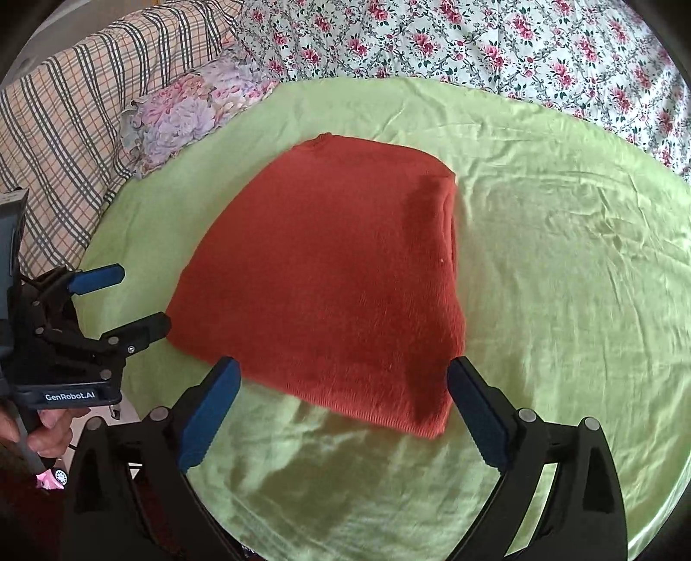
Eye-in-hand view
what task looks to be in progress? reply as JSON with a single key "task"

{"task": "folding a garment"}

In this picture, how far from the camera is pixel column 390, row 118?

38.5 cm

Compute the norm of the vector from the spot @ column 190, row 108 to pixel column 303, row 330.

69.1 cm

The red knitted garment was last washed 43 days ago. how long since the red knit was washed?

43 days

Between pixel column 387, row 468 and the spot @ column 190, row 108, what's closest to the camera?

pixel column 387, row 468

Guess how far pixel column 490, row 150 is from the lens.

31.5 cm

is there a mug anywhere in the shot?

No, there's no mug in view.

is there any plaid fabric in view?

yes, at the upper left

